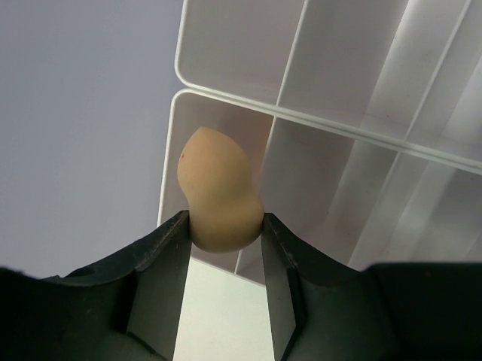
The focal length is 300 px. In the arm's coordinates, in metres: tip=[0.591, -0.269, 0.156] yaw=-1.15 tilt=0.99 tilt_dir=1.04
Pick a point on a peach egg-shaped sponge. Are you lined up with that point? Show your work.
Peach egg-shaped sponge: at (227, 210)
Going straight down, the gripper lands at: (227, 218)
Error right in the image: about 0.010 m
Error up in the image: about 0.007 m
Image right, in the arm's axes = (cos(yaw), sin(yaw)) = (cos(-1.15), sin(-1.15)) = (0.408, -0.913)
Image up, in the arm's axes = (-sin(yaw), cos(yaw)) = (0.913, 0.408)
Move = error right * image right + error up * image up = 0.010 * (0.408, -0.913) + 0.007 * (0.913, 0.408) = (0.010, -0.006) m
Goal = tip + move = (0.591, -0.269) + (0.010, -0.006) = (0.601, -0.275) m
Length of the move = sqrt(0.010^2 + (-0.006)^2) = 0.012 m
Lined up (within 0.02 m)? 0.012 < 0.02, so yes
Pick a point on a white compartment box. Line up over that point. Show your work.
White compartment box: at (349, 99)
Going straight down, the gripper lands at: (227, 218)
Error right in the image: about 0.029 m
Error up in the image: about 0.065 m
Image right, in the arm's axes = (cos(yaw), sin(yaw)) = (cos(-1.15), sin(-1.15)) = (0.408, -0.913)
Image up, in the arm's axes = (-sin(yaw), cos(yaw)) = (0.913, 0.408)
Move = error right * image right + error up * image up = 0.029 * (0.408, -0.913) + 0.065 * (0.913, 0.408) = (0.071, 0.000) m
Goal = tip + move = (0.591, -0.269) + (0.071, 0.000) = (0.662, -0.269) m
Length of the move = sqrt(0.071^2 + 0.000^2) = 0.071 m
Lined up before the move (within 0.02 m)? 0.071 >= 0.02, so no
